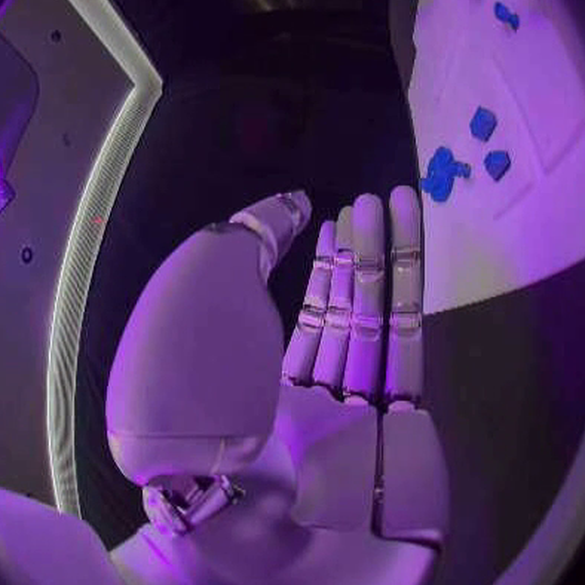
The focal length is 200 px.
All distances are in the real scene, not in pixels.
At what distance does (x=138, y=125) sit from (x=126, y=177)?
0.431 metres

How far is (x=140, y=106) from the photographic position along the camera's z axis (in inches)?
42.49

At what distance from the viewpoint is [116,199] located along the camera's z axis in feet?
3.464

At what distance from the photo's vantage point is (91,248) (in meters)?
0.945

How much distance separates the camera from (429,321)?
0.262 meters

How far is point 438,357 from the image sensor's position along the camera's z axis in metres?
0.231

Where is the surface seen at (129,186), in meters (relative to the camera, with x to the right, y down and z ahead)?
(-1.132, -0.578, 1.025)

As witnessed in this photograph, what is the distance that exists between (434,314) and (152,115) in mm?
2022

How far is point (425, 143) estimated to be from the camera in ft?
0.859

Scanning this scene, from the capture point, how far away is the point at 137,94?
1.031 metres

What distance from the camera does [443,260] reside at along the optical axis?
0.736 ft

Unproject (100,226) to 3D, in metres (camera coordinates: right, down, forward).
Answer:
(-1.377, -0.349, 0.986)

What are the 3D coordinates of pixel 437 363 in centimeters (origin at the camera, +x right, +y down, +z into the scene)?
(19.7, 8.0, 23.2)

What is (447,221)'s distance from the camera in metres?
0.210
